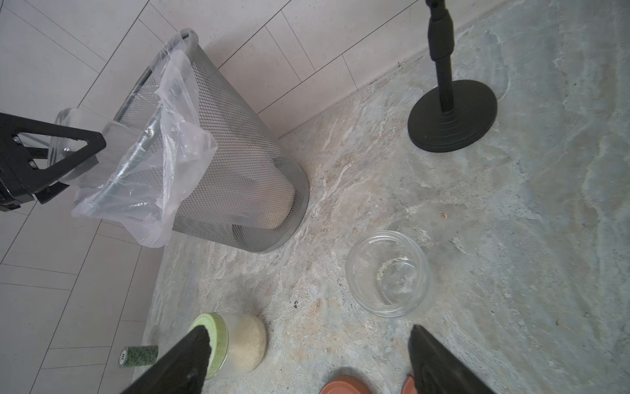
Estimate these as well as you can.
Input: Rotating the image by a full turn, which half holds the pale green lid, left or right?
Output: left
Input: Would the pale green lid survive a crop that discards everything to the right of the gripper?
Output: yes
